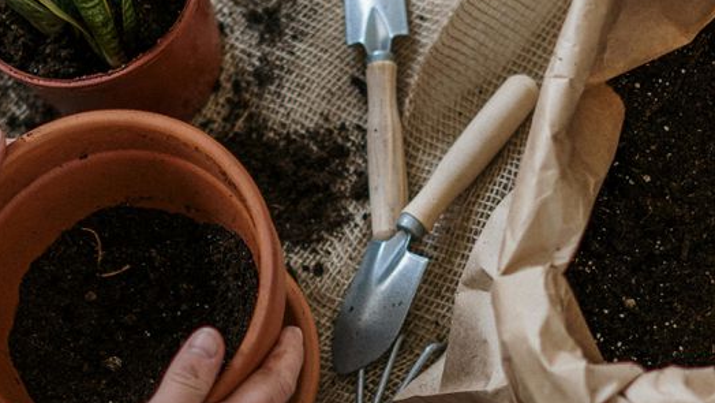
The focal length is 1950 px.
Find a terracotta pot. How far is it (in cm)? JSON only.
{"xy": [59, 204], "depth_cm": 107.6}
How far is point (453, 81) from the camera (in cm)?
116.2
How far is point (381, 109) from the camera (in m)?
1.132
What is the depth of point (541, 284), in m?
0.975
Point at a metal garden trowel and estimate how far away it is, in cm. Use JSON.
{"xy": [395, 253], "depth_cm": 112.6}
